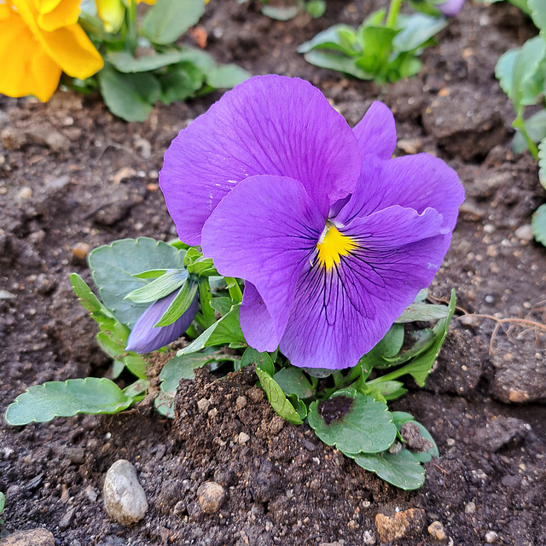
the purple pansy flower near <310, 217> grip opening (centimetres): 6
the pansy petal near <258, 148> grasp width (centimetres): 4
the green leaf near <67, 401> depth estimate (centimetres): 19
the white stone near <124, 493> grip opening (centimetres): 1
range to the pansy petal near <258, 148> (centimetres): 17
